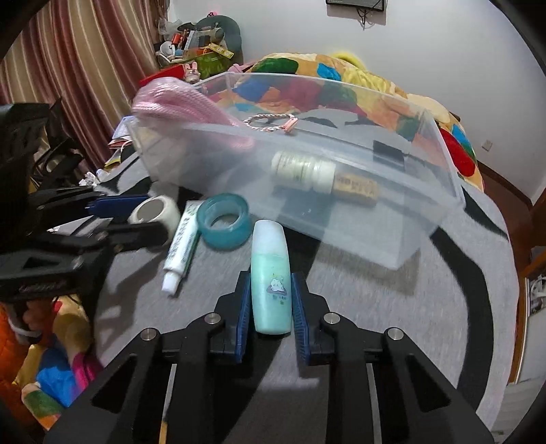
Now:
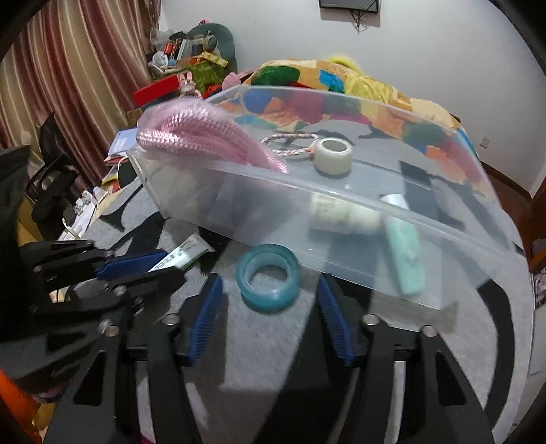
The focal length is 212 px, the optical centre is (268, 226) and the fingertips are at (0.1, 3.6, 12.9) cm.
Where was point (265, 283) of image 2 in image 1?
[221, 227]
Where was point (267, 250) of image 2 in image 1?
[225, 198]
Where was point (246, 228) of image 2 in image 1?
[218, 186]
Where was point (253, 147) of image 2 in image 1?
[216, 113]
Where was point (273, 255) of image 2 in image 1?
[230, 203]
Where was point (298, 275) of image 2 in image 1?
[248, 218]
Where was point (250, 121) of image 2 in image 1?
[247, 108]
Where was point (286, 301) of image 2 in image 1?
[235, 239]
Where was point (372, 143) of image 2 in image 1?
[356, 128]
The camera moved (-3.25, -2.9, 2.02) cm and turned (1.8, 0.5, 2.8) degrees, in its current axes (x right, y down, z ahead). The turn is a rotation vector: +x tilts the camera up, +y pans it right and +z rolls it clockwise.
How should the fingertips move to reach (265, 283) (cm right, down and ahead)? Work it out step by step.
Match in image 1: (221, 227)
Lens distortion: small
Corrected for the turn = (221, 227) rotated by (-1.8, -0.5, -2.8) degrees = (219, 236)
Disparity in y = 236 − 283 = -47 px
Pixels from centre = 236 − 226 = 10 px
Depth = (focal length × move down − pixels from centre × move ahead) ÷ disparity = (212 × (-2.9) − 10 × 2.02) ÷ (-47) = (-614.8 − 20.2) ÷ (-47) = -635 ÷ (-47) = 13.5 cm
Right of the camera = (x − centre x) × depth ÷ focal length = (265 − 268) × 13.5 ÷ 212 = -0.2 cm
Down from the camera = (y − centre y) × depth ÷ focal length = (283 − 226) × 13.5 ÷ 212 = 3.6 cm
Offset = (right, down, depth) − fingertips = (-0.2, 3.6, 13.5) − (0.1, 3.6, 12.9) = (-0.3, 0.0, 0.6) cm
Between the fingers? maybe
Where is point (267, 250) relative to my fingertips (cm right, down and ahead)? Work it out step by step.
Match in image 1: (225, 198)
Lens distortion: small
Corrected for the turn = (225, 198) rotated by (-1.8, -0.5, -2.8) degrees = (222, 207)
Disparity in x = 222 − 267 = -45 px
Pixels from centre = 222 − 268 = -46 px
Depth = (focal length × move right − pixels from centre × move ahead) ÷ disparity = (212 × (-3.25) − (-46) × 2.02) ÷ (-45) = (-689 − (-92.92)) ÷ (-45) = -596.08 ÷ (-45) = 13.2 cm
Right of the camera = (x − centre x) × depth ÷ focal length = (267 − 268) × 13.2 ÷ 212 = -0.1 cm
Down from the camera = (y − centre y) × depth ÷ focal length = (250 − 226) × 13.2 ÷ 212 = 1.5 cm
Offset = (right, down, depth) − fingertips = (-0.1, 1.5, 13.2) − (0.1, 3.6, 12.9) = (-0.2, -2.1, 0.3) cm
Between the fingers? no
